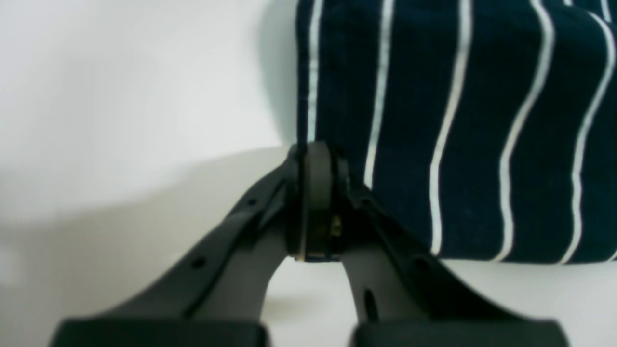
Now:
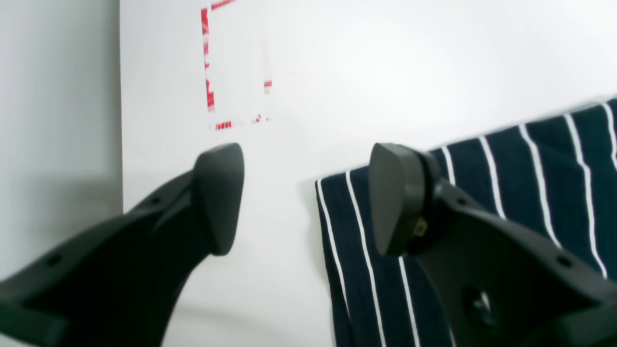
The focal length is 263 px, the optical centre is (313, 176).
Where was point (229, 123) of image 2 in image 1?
out of view
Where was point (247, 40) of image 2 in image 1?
out of view
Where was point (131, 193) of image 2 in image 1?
out of view
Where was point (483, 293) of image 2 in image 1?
on the gripper
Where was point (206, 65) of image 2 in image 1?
out of view
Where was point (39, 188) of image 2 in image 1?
out of view
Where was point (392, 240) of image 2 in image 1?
on the gripper
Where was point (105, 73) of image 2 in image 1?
out of view
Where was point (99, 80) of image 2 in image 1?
out of view
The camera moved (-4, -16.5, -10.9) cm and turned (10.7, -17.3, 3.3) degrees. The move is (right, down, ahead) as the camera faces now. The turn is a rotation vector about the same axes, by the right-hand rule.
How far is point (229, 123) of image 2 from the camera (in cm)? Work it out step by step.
In image 1: out of view, so can't triangulate
Depth by eye ≈ 28.8 cm
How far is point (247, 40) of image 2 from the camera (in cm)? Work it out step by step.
In image 1: out of view, so can't triangulate
Depth by eye ≈ 28.9 cm
